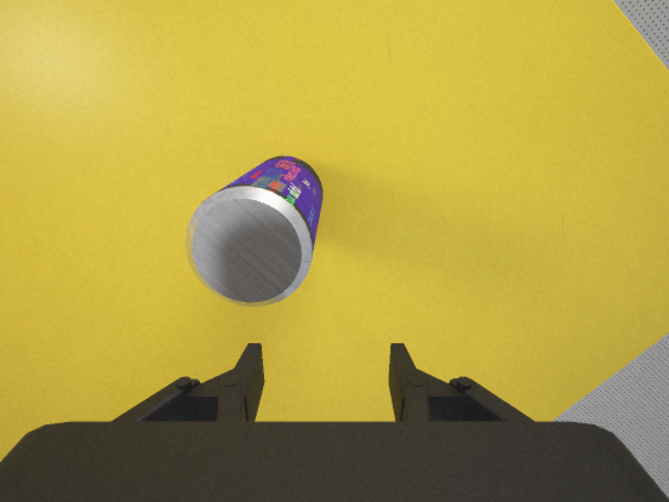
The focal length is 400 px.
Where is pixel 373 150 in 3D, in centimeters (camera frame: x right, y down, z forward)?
(2.7, -6.9, 28.2)

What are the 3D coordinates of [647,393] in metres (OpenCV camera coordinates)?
(1.128, 0.515, 1.423)

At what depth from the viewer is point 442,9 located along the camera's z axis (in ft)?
0.835

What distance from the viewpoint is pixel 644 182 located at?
287 mm

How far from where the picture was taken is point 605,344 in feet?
1.079

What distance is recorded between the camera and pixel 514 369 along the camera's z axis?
0.337 meters

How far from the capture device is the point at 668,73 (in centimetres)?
26.5

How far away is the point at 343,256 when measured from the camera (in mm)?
307

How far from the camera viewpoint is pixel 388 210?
0.295 meters

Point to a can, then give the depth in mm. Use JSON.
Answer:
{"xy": [257, 233], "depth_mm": 162}

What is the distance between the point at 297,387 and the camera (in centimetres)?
34.5

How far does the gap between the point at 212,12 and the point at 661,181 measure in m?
0.325

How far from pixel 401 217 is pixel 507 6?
0.477 ft

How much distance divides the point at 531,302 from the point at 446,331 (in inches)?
2.76

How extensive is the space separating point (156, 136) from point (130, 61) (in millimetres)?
48
